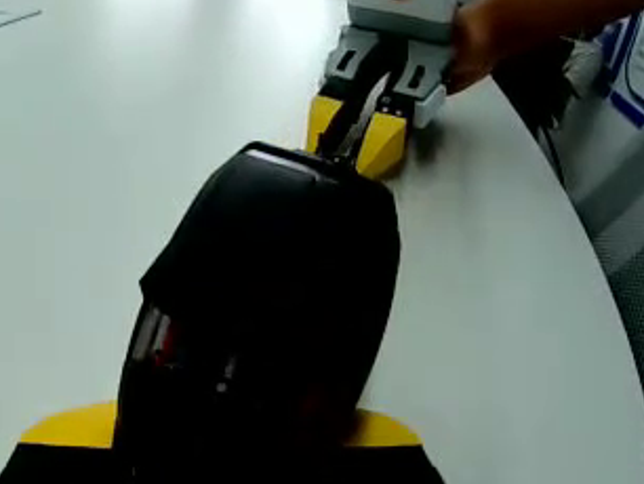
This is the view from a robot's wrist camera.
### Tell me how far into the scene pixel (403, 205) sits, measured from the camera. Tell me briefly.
From where the picture was taken, pixel (403, 205) is about 10.4 inches away.

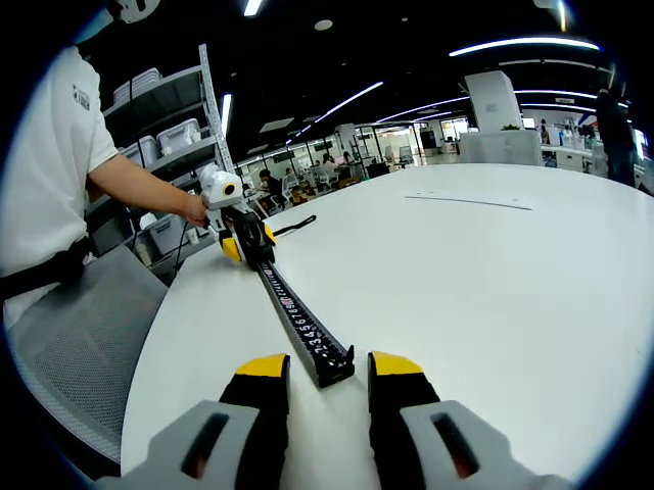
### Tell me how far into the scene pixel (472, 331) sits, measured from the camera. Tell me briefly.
From where the picture was taken, pixel (472, 331) is about 4.6 inches away.

